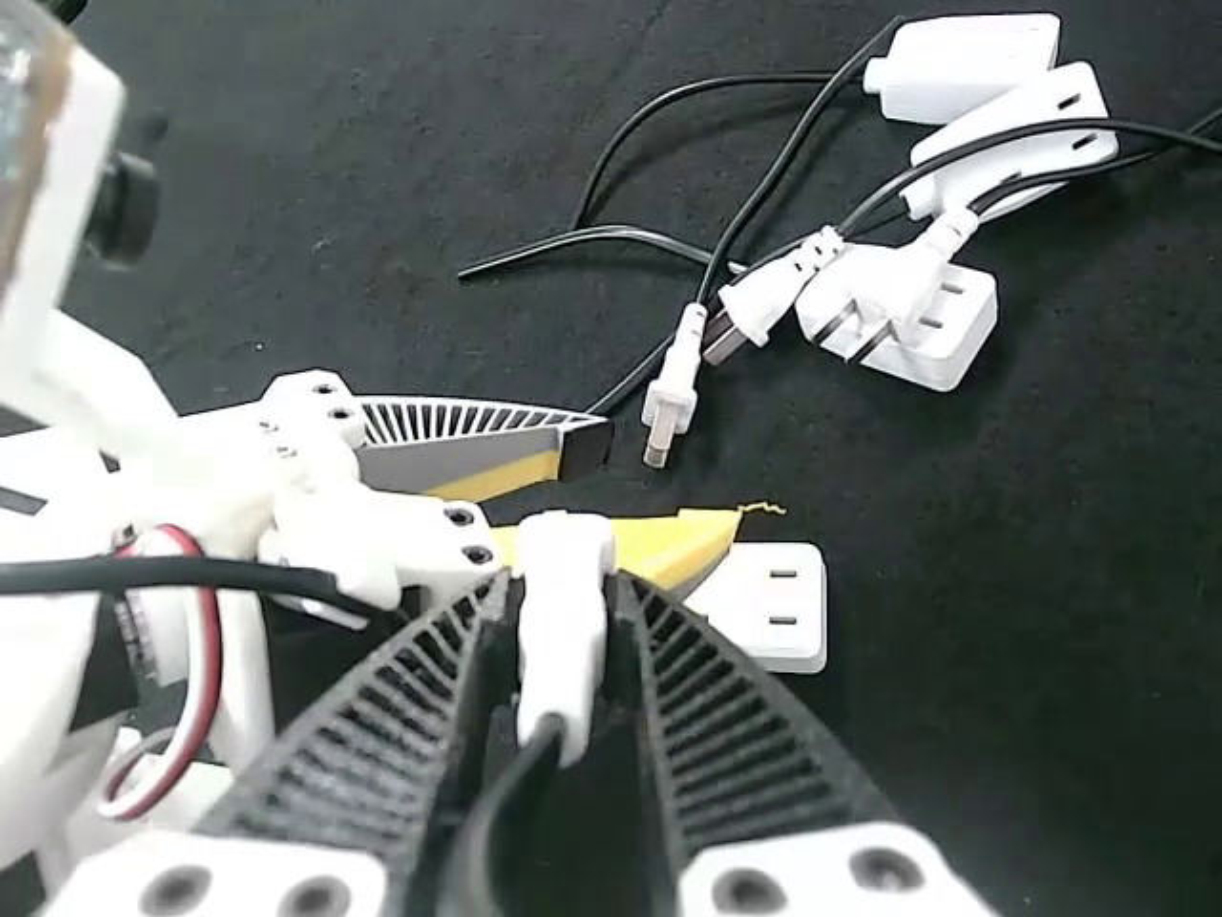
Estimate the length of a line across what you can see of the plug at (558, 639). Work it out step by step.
Physical span ≈ 1.2 cm
Edges: (518, 639), (606, 639)
Span in pixels = 606 − 518 = 88 px
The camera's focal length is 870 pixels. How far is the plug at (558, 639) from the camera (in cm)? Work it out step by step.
Depth = focal length × physical span ÷ span in pixels = 870 × 1.2 ÷ 88 = 11.9 cm
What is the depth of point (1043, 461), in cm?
23.3
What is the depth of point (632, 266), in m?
0.300
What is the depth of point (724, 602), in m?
0.235
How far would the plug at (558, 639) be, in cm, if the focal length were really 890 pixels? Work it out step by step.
Depth = focal length × physical span ÷ span in pixels = 890 × 1.2 ÷ 88 = 12.1 cm
